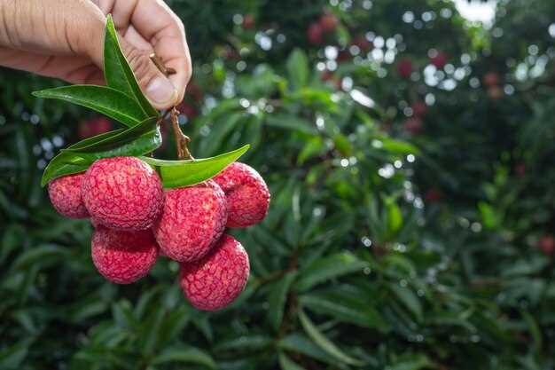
Using depth, how far is the fruit stem seen at (x=174, y=117) from the bunch of lychee seen at (x=167, y=224)? Roughly is fine. Tell me briefly.
That's roughly 2 in.

What's the depth of the fruit stem in this frame? Roughly is fine. Tell me briefly.
About 15 in.

What's the camera depth reading for the bunch of lychee? Roughly is fine. Tell me briefly.
15 in, roughly.

Guess how far the lychee fruit seen at (x=122, y=193) is from the lens. Roughly is fine. Tell me briefly.
Depth: 14 in.

